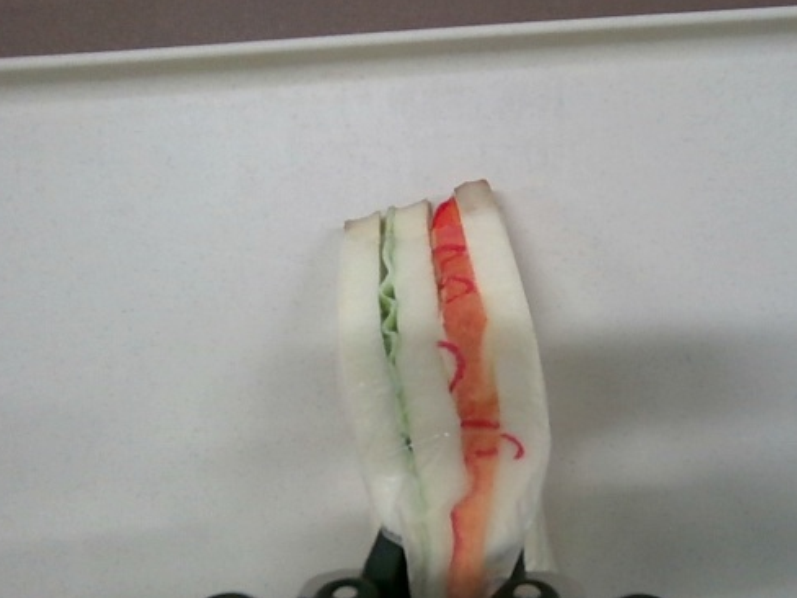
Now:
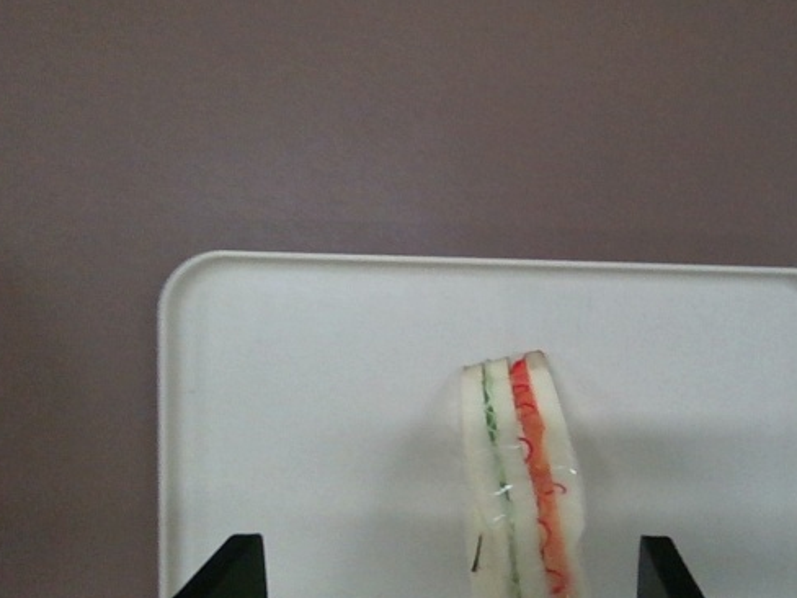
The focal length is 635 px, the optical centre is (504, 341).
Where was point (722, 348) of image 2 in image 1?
out of view
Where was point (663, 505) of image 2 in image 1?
[721, 452]
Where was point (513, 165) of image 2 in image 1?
out of view
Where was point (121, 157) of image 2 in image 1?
out of view
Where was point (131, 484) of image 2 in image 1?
out of view
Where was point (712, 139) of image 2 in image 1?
out of view
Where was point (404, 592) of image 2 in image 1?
out of view
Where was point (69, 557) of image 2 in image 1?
out of view
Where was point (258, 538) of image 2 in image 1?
on the gripper
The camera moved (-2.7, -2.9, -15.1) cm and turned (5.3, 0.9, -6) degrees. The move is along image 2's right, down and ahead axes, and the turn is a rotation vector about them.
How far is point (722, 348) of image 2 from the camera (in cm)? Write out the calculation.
Same point in image 1: out of view, so can't triangulate
Depth ≈ 36.3 cm
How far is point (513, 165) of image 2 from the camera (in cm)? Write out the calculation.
Same point in image 1: out of view, so can't triangulate
Depth ≈ 35.4 cm
